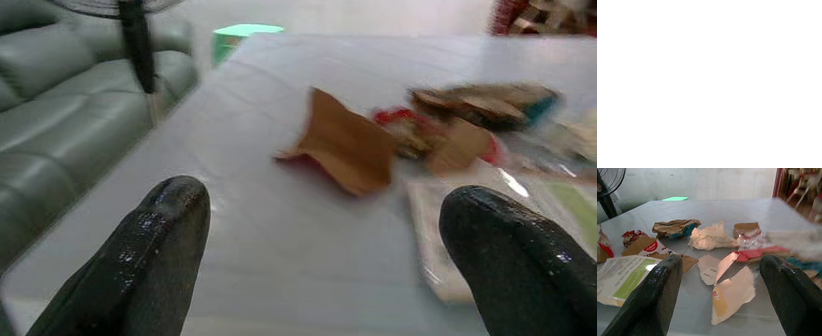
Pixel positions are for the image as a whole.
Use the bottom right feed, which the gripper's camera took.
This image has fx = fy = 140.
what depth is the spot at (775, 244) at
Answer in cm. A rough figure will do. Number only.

33

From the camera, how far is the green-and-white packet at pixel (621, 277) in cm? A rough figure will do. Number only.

22

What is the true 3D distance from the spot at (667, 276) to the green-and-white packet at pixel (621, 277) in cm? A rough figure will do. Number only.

19

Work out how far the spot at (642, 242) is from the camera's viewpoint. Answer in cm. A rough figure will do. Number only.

32

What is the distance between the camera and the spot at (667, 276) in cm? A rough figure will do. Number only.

7

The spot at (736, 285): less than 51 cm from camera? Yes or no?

yes

